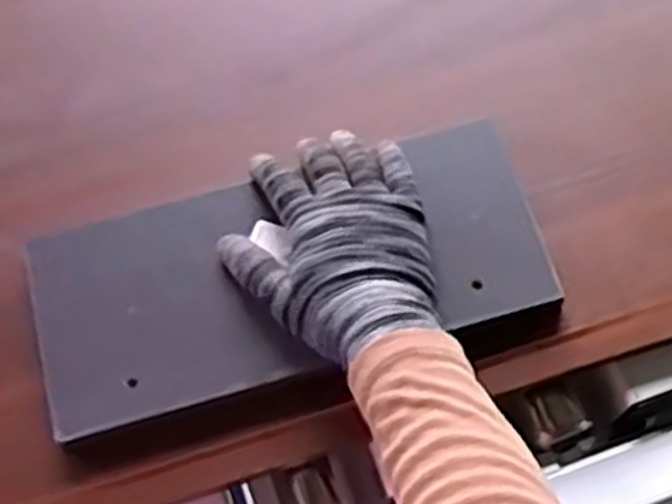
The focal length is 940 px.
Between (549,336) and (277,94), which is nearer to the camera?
(549,336)

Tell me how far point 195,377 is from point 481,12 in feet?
1.105

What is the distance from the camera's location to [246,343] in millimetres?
583

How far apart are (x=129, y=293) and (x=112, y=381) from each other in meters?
0.058

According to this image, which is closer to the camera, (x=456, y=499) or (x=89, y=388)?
(x=456, y=499)

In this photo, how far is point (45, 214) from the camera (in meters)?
0.626

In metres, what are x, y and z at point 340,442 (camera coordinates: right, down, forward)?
(0.003, 0.117, 0.581)

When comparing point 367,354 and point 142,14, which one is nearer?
point 367,354

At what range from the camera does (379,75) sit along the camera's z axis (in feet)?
2.181

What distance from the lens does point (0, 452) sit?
58.8cm

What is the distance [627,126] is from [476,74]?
0.365ft

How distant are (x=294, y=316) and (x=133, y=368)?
0.107 m

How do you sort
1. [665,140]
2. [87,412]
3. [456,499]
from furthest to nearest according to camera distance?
[665,140] → [87,412] → [456,499]

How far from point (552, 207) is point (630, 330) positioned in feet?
0.307

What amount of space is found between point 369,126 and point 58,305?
236 millimetres

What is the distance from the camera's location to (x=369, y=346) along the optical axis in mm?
510

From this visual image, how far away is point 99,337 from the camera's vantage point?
0.589 meters

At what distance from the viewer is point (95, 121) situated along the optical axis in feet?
2.169

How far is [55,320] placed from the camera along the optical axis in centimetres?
59.2

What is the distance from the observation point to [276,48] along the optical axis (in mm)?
677

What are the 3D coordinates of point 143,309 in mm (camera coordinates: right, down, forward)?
(-121, 36, 597)

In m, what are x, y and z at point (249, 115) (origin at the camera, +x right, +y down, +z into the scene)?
(-0.060, -0.095, 0.655)

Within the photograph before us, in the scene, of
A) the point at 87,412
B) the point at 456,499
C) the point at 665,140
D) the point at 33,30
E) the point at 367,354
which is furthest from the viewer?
the point at 33,30
